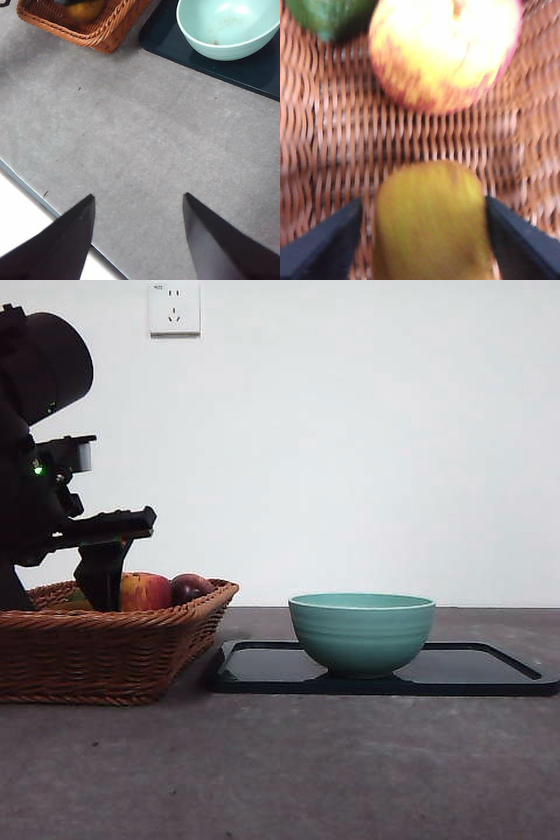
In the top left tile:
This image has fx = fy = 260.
> The basket at 104,31 sits on which side of the fingers, left or right?
Left.
> Tell me the gap between the fingertips and the bowl at 231,26. Use cm.
30.9 centimetres.
> Moving forward 10 centimetres along where it's aimed, does the hand stay short of the basket at 104,31? Return a boolean.
True
